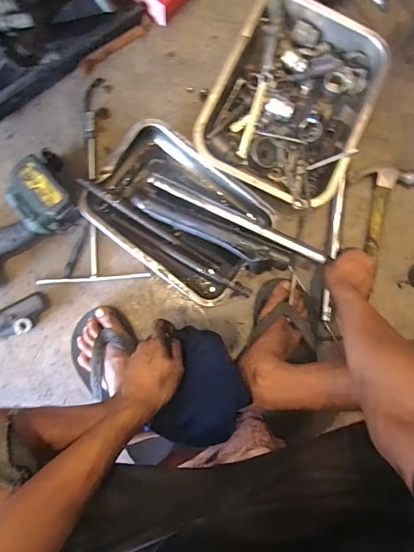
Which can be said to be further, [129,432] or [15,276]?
[15,276]

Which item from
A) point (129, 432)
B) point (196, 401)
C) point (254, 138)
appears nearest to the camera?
point (129, 432)

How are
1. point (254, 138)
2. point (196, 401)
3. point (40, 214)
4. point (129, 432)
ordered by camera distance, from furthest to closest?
1. point (254, 138)
2. point (40, 214)
3. point (196, 401)
4. point (129, 432)

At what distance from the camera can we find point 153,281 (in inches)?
26.60

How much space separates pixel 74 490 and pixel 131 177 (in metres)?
0.503

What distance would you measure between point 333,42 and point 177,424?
0.754 m

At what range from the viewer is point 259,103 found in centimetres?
68.1

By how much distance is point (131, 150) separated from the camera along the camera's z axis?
669 millimetres

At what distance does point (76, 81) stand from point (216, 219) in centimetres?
37.7

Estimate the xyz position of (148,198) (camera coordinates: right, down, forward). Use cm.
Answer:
(-10.4, -13.9, 65.9)

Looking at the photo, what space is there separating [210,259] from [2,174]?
41.6 centimetres

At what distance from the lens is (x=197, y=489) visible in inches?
16.15

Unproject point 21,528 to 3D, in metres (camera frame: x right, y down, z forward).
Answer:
(-0.159, 0.217, 0.322)

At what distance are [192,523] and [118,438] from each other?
0.120 m

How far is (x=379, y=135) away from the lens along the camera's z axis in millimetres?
724

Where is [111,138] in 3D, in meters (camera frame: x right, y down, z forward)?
(-0.180, -0.261, 0.700)

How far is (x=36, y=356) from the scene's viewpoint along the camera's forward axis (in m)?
0.665

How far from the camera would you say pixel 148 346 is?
0.507 meters

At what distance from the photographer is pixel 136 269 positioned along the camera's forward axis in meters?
0.665

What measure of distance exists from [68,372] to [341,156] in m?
0.621

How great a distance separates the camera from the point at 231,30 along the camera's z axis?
2.424 ft

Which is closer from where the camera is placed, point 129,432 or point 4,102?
point 129,432
